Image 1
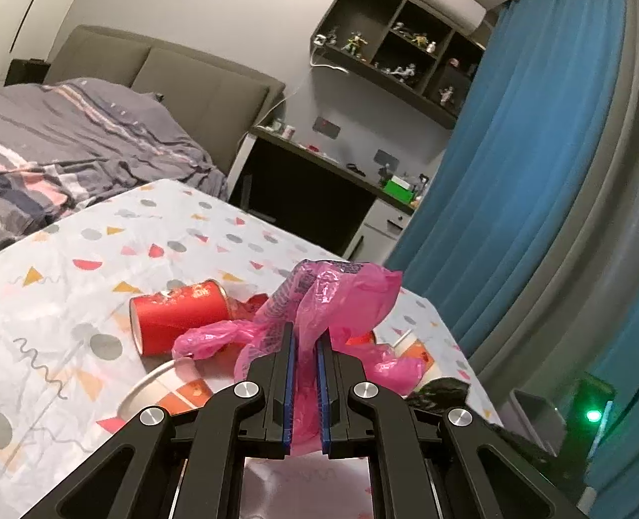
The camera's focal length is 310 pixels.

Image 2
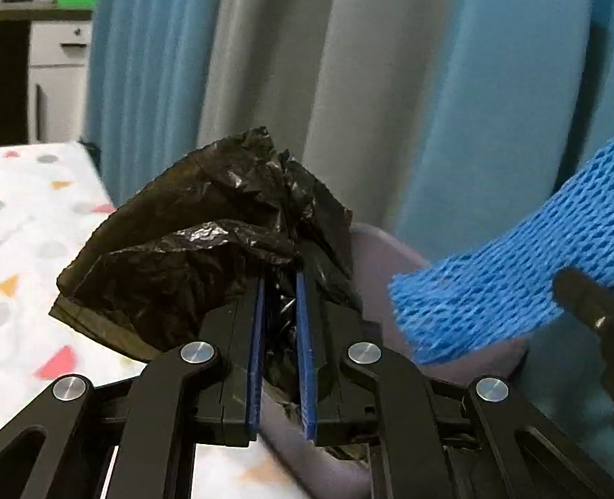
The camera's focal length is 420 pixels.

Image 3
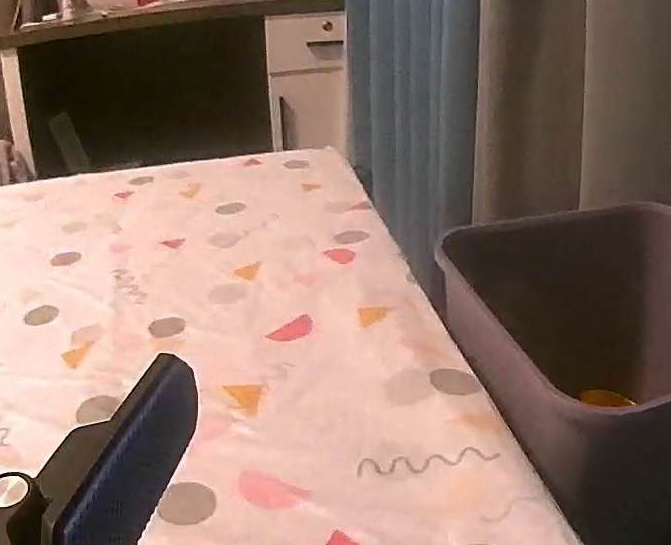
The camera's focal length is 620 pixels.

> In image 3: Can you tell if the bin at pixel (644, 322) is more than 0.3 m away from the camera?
yes
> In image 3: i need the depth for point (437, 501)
0.29 m
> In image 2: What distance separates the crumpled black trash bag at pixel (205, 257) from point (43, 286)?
0.27 m
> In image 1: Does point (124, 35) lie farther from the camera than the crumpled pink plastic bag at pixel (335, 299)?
yes
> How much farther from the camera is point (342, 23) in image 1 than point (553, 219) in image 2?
1.28 m
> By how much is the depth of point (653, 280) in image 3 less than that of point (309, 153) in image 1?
0.89 m
